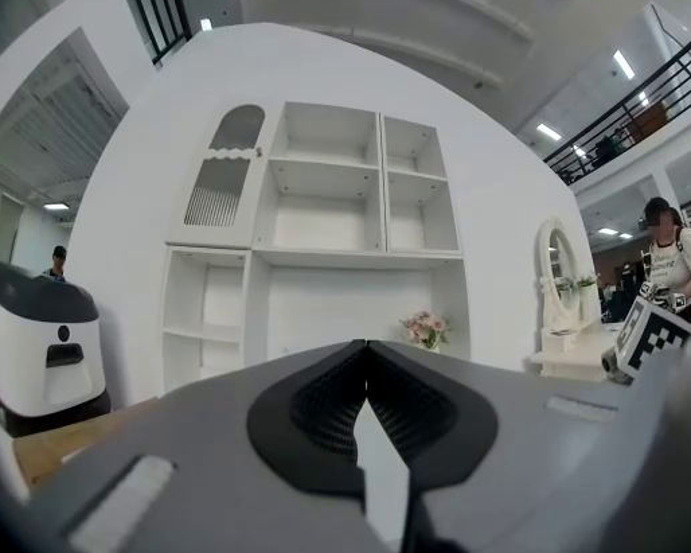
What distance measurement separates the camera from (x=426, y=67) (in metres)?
2.659

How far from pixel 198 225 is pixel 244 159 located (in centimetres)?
25.3

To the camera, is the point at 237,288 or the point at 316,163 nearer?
the point at 316,163

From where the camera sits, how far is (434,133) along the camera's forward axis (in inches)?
27.79

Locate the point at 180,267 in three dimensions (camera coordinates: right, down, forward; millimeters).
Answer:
(-528, -15, 565)

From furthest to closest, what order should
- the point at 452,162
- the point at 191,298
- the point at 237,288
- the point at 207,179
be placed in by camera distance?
the point at 452,162 → the point at 237,288 → the point at 191,298 → the point at 207,179

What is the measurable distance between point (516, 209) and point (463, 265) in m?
0.867

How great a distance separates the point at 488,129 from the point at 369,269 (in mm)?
1480

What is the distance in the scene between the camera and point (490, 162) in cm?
100.7

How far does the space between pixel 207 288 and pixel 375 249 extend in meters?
0.658

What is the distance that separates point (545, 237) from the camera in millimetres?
908

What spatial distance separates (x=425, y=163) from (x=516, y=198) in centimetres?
78.3

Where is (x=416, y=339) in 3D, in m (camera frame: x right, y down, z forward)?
(0.235, 0.220, 0.659)

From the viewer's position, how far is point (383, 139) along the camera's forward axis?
2.121 feet

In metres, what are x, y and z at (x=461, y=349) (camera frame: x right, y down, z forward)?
(0.390, 0.260, 0.622)

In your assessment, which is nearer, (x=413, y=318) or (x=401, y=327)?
(x=413, y=318)

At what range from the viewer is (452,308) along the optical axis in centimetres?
68.4

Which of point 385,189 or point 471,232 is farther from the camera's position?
point 471,232

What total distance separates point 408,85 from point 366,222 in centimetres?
119.9

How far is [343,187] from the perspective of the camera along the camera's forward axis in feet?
2.462

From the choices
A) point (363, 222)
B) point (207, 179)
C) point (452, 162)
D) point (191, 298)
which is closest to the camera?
point (207, 179)

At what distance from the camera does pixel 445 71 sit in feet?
8.719

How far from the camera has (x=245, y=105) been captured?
586 millimetres
